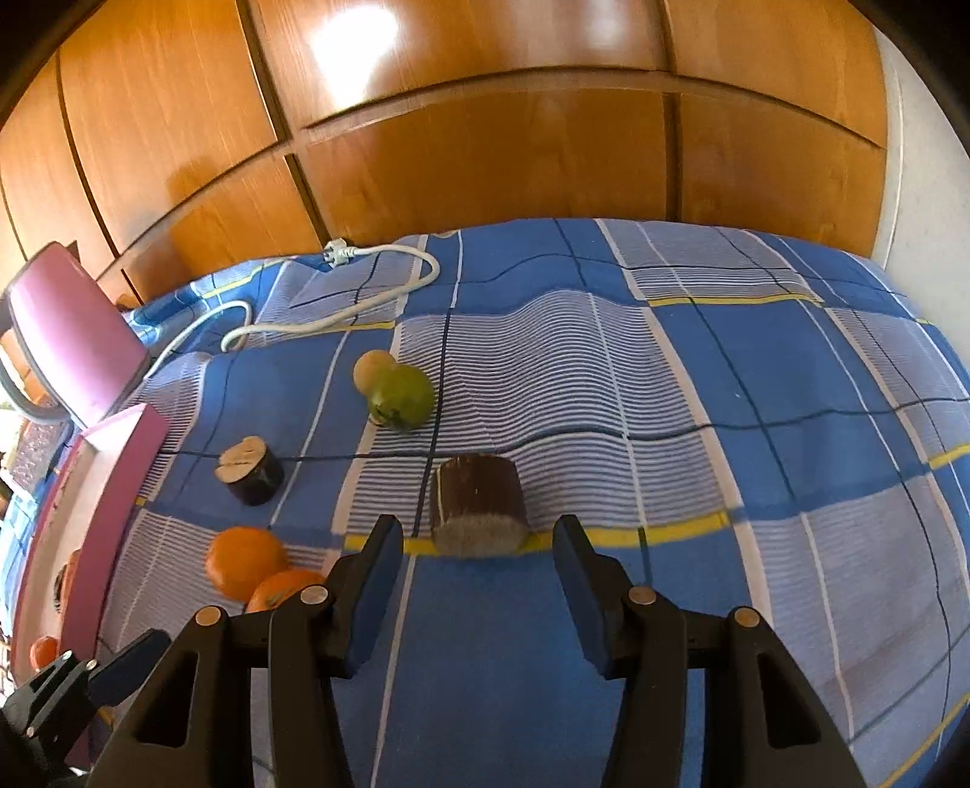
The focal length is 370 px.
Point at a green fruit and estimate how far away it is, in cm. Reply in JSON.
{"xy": [402, 397], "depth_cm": 17.2}
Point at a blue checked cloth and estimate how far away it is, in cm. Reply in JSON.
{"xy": [739, 397], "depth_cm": 15.6}
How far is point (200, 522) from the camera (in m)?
0.167
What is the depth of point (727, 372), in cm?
16.8
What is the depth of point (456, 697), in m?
0.099
